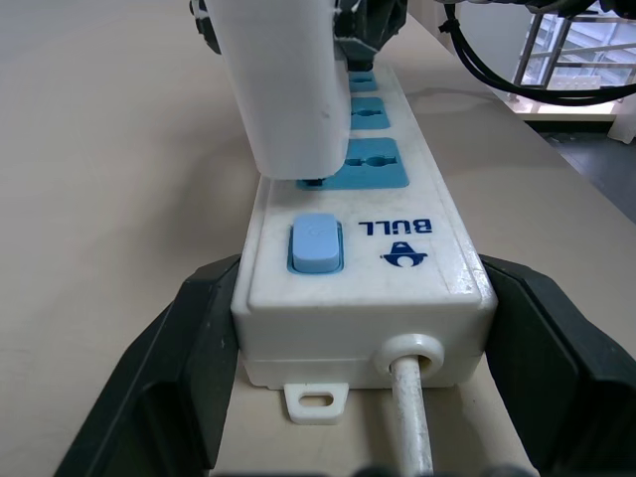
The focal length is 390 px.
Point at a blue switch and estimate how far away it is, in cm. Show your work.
Position in the image: (316, 252)
Opposite edges: (291, 243), (340, 243)
Size in the image = 340 - 291 = 49 px
Actual size ≈ 1.1 cm
Distance = focal length · actual size / size in the image = 390 · 1.1 / 49 = 8.8 cm
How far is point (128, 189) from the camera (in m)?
0.18
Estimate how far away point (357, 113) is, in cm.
16.4
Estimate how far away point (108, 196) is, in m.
0.17
